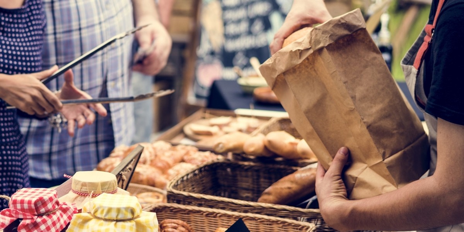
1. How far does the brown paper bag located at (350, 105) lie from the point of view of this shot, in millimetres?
1337
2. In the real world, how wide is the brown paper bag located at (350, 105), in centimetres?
20.3
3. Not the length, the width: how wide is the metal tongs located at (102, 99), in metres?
0.124
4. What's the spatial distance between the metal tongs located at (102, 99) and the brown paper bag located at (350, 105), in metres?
0.522
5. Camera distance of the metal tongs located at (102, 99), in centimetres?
150.4
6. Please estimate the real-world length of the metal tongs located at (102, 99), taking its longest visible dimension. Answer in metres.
0.353
